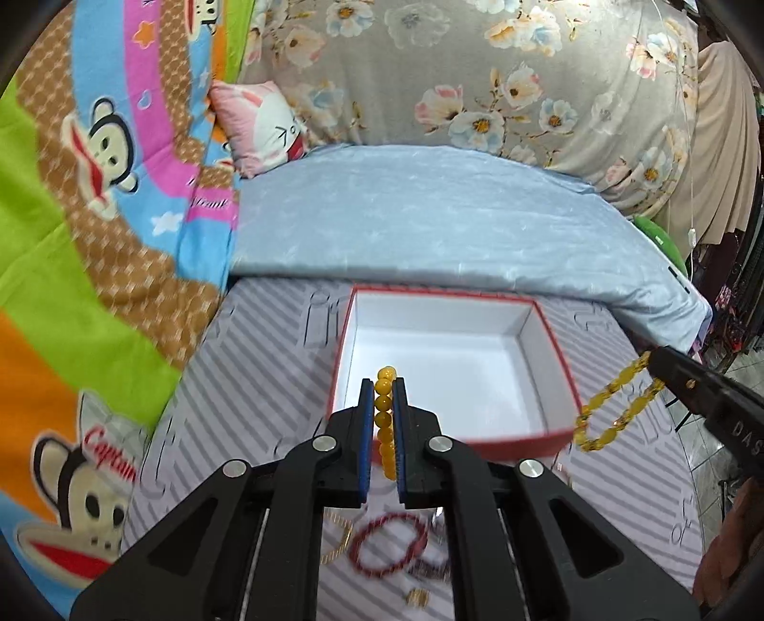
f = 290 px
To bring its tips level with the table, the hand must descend 156mm.
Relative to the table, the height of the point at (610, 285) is 31mm.
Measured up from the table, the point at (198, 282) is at 28mm.
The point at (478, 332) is 0mm above the table.
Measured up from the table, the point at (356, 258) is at 34mm.
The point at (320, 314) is 0mm above the table.
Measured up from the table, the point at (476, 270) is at 33mm.
